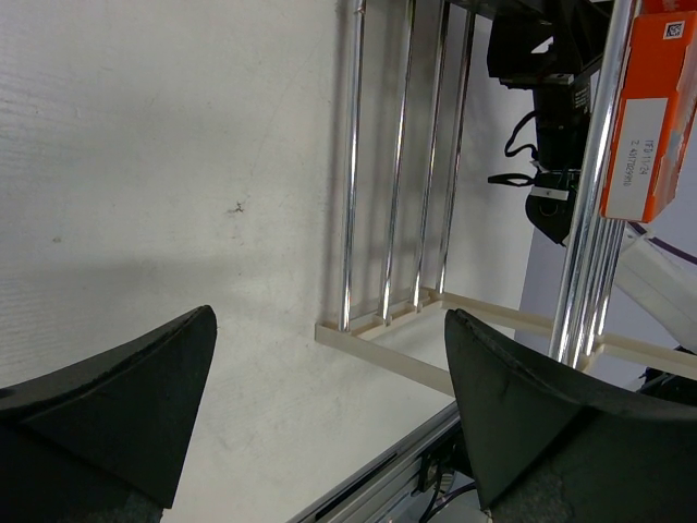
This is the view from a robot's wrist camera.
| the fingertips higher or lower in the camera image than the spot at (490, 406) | Higher |
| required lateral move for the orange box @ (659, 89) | Right |
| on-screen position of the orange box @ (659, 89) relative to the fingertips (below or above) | Above |
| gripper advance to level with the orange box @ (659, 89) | 0.12 m |
